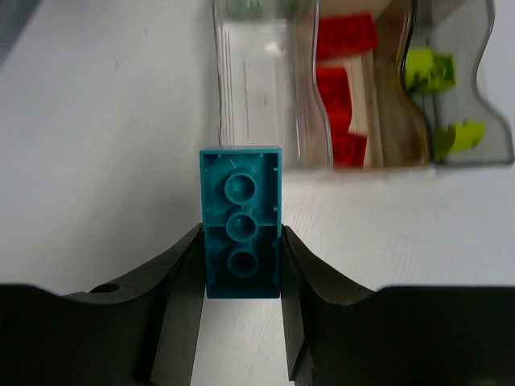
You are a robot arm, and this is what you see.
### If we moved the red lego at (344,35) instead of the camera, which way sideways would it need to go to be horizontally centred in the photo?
Left.

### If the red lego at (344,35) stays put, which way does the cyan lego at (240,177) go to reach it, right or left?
Right.

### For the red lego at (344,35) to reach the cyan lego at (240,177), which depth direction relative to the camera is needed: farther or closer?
Closer.

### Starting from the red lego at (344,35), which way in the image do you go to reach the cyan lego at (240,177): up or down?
Down.

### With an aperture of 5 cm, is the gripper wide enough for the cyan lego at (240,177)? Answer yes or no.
Yes.

